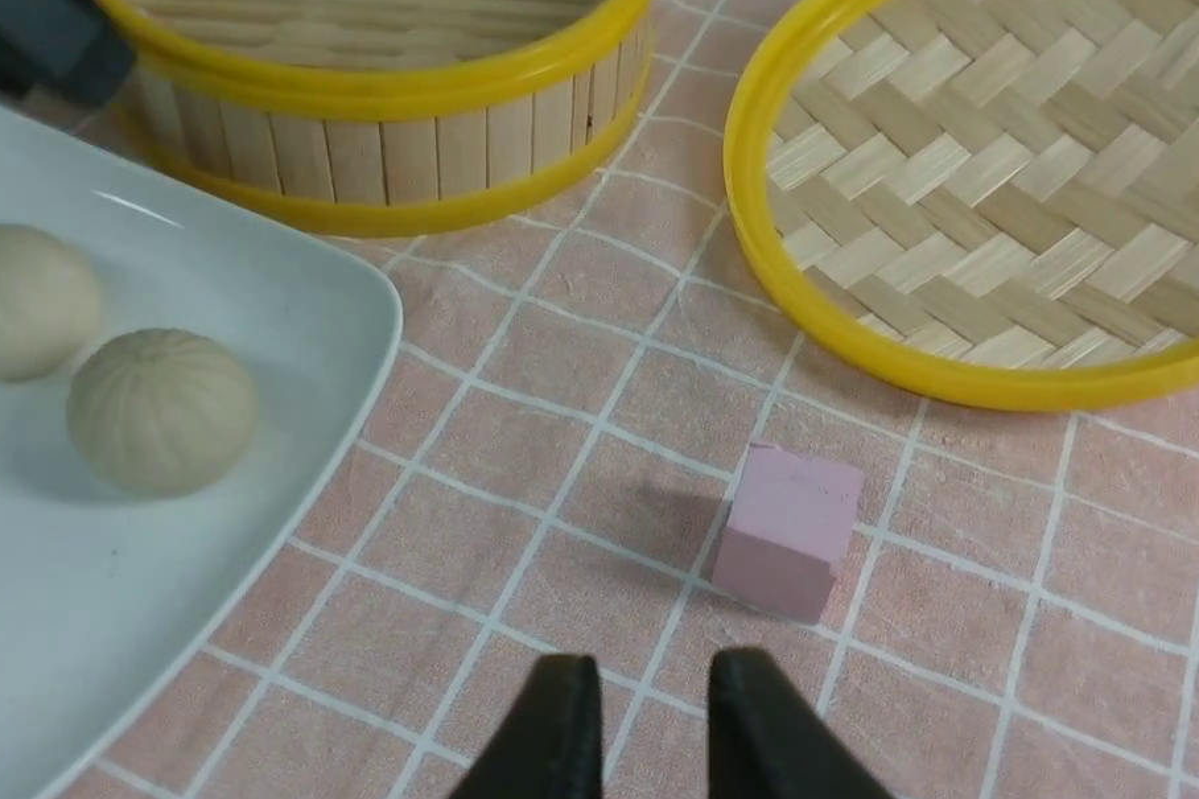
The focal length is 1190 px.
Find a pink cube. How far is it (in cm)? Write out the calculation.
Position in the image: (795, 497)
Endpoints: (765, 609), (809, 458)
Span in pixels = √((809 − 765)² + (609 − 458)²) = 157 px
Real span ≈ 4.7 cm
Distance = focal length × real span ÷ span in pixels = 1190 × 4.7 ÷ 157 = 35.6 cm
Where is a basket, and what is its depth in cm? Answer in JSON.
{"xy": [384, 94], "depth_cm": 40.2}
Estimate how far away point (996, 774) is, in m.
0.33
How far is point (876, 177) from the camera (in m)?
0.47
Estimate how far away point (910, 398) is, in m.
0.42
